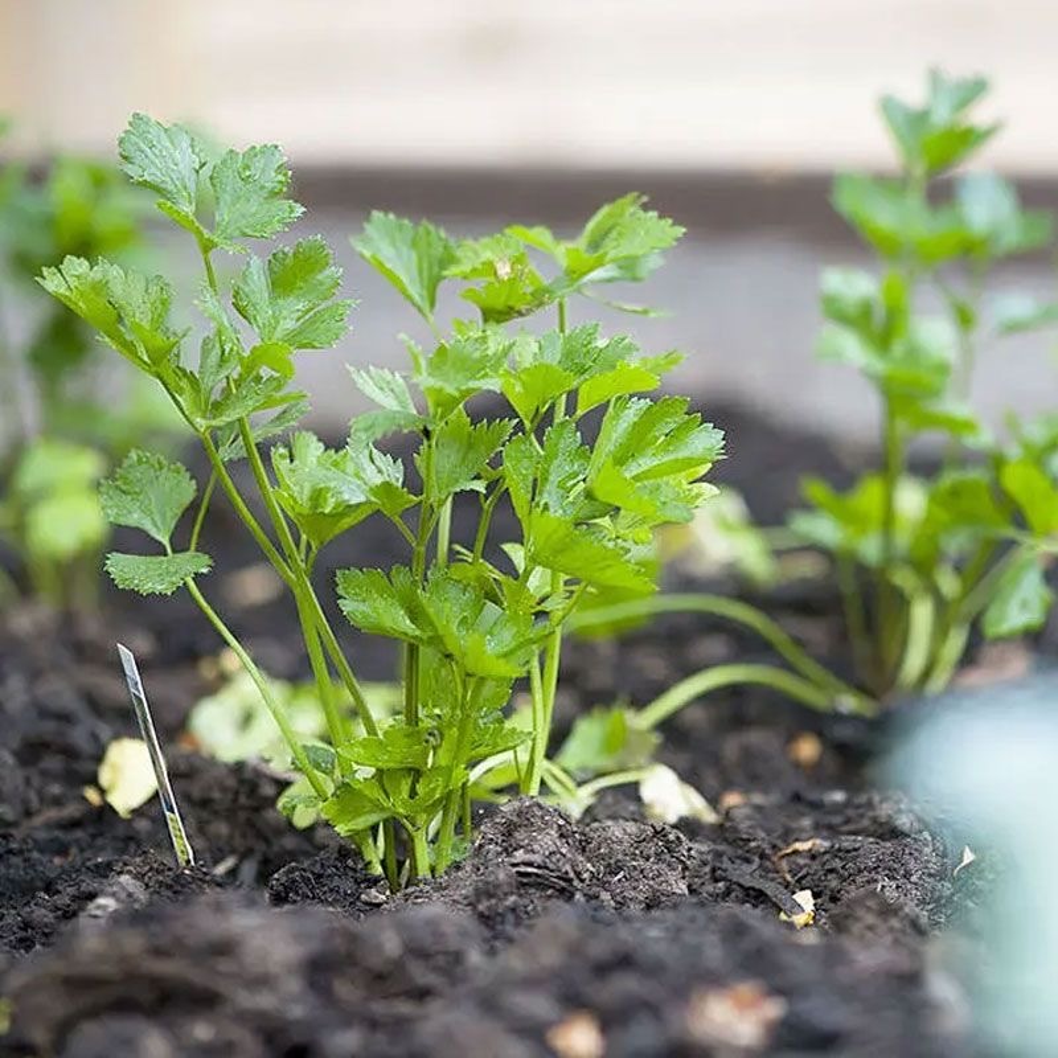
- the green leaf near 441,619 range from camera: 59.6 centimetres.
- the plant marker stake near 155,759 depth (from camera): 65.9 centimetres.
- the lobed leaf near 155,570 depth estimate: 61.2 centimetres.
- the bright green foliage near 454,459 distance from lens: 60.7 centimetres.
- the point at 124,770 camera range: 75.3 centimetres.
